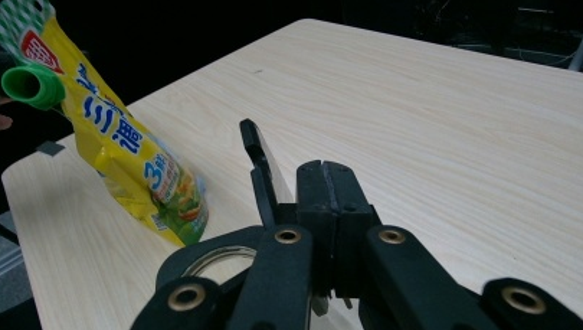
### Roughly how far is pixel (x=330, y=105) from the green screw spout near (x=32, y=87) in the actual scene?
319 mm.

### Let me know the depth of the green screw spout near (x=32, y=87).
160 mm.

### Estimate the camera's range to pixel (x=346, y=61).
502 mm.

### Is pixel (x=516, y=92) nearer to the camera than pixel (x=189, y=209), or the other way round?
Pixel (x=189, y=209).

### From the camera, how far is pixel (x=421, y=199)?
285 mm.

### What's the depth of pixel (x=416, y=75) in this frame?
439 mm.

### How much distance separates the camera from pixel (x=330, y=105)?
417 mm.

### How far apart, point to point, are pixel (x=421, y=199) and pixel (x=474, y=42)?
1721 mm.

